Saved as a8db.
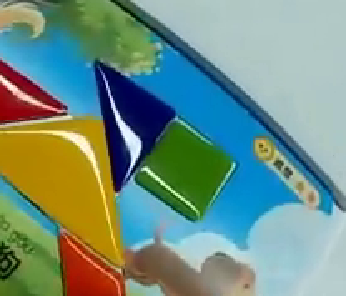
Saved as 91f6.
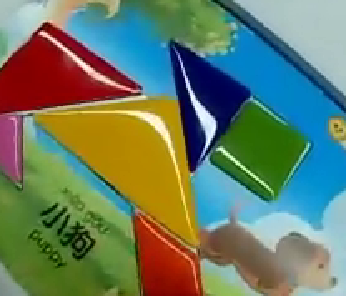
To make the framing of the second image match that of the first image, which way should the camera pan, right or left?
right
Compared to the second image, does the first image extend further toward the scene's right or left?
right
